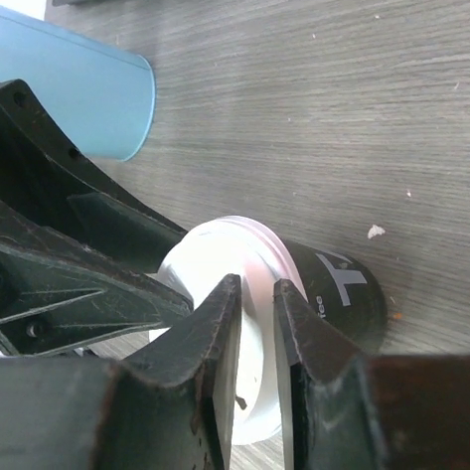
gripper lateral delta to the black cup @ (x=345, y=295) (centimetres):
right by 3.9
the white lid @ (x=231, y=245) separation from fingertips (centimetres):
2.1
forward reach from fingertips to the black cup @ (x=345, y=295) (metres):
0.023
